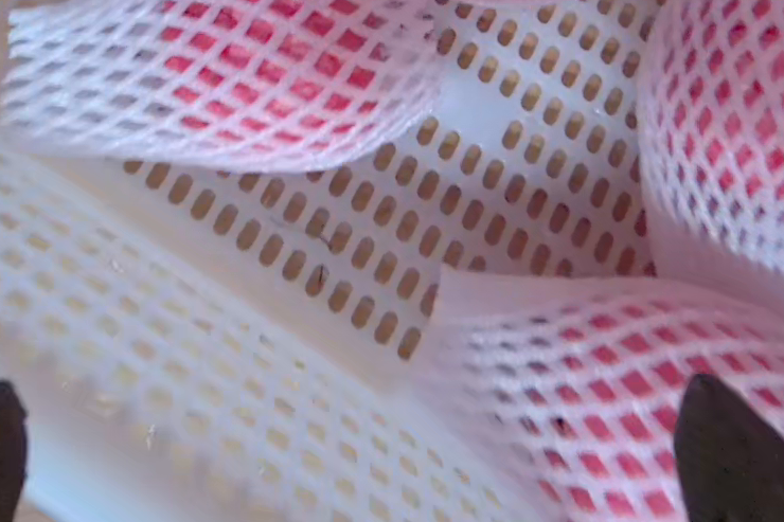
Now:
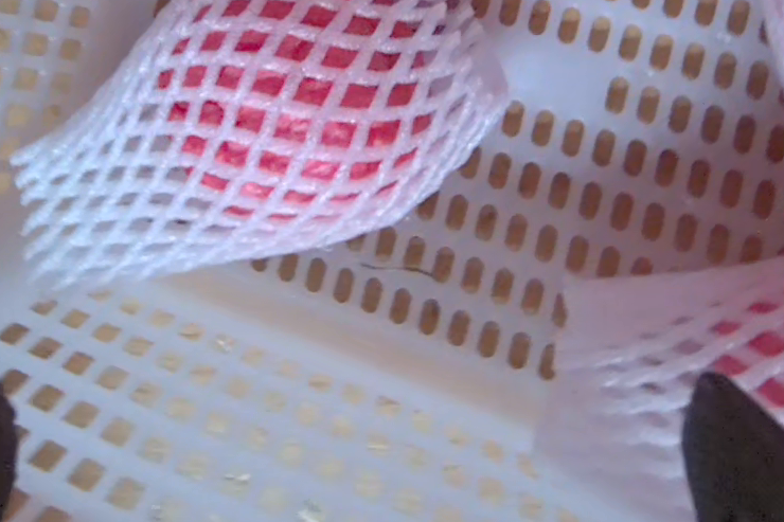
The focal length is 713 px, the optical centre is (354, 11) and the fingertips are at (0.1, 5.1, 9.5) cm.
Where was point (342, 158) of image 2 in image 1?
[301, 107]
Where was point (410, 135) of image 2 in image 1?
[356, 111]
